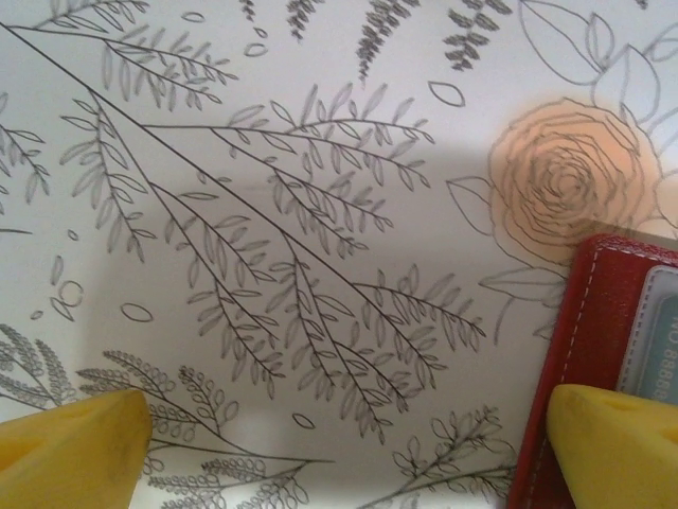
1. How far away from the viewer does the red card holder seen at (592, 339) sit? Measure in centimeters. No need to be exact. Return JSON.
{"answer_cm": 9}
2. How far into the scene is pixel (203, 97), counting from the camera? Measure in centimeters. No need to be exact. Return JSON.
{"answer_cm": 10}
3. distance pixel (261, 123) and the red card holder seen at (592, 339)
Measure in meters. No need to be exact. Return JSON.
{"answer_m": 0.09}
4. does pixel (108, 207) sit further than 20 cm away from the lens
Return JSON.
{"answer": false}
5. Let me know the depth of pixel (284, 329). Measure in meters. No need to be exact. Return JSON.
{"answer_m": 0.10}
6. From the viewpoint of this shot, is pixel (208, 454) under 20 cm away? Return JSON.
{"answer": true}
